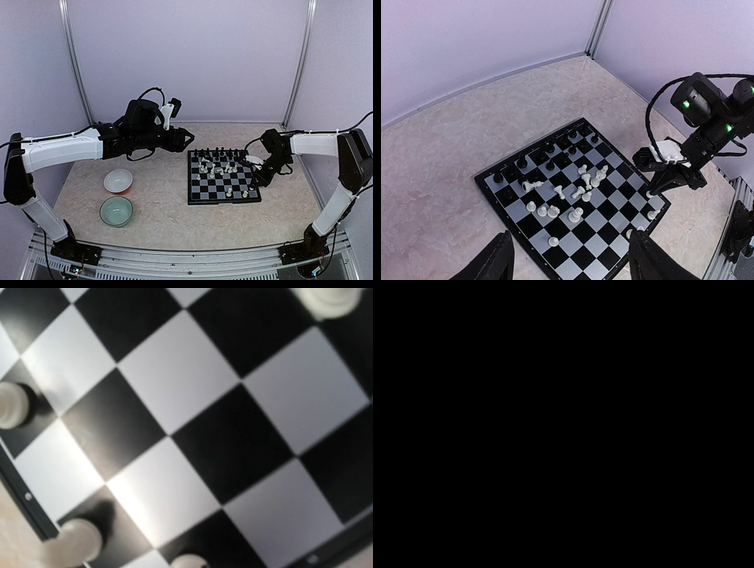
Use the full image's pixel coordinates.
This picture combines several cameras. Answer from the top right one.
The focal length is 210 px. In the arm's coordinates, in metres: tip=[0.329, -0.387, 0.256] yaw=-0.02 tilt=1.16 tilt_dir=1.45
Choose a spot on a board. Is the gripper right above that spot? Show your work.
Board: pixel (608, 224)
Going straight down, the gripper lands at: (534, 270)
Gap right in the picture ~ 0.123 m
Gap up in the picture ~ 0.079 m
Picture right, in the arm's axes = (cos(yaw), sin(yaw)) = (cos(-0.02), sin(-0.02)) = (1.000, -0.020)
Picture up, in the arm's axes = (-sin(yaw), cos(yaw)) = (0.020, 1.000)
Move = gap right * picture right + gap up * picture up = 0.123 * (1.000, -0.020) + 0.079 * (0.020, 1.000) = (0.125, 0.077) m
Goal = tip + move = (0.329, -0.387) + (0.125, 0.077) = (0.454, -0.310) m
Length of the move = sqrt(0.125**2 + 0.077**2) = 0.147 m
Lined up (within 0.02 m)? 0.147 >= 0.02, so no
